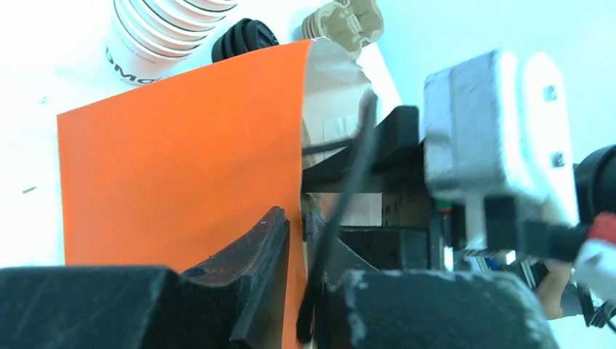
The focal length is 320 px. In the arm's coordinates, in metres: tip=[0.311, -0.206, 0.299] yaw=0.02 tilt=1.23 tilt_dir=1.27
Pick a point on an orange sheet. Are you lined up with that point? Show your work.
Orange sheet: at (180, 152)
Spot straight below the gripper: (295, 214)
Error right in the image ≈ -0.035 m
Error up in the image ≈ 0.039 m
Image right, in the arm's axes = (cos(yaw), sin(yaw)) = (cos(0.02), sin(0.02)) = (1.000, 0.020)
Image up, in the arm's axes = (-sin(yaw), cos(yaw)) = (-0.020, 1.000)
Move = error right × image right + error up × image up = -0.035 × (1.000, 0.020) + 0.039 × (-0.020, 1.000) = (-0.036, 0.038) m
New position = tip + move = (0.311, -0.206) + (-0.036, 0.038) = (0.275, -0.168) m
Length of the move = √((-0.036)² + 0.038²) = 0.052 m
Lined up (within 0.02 m)? 0.052 ≥ 0.02, so no
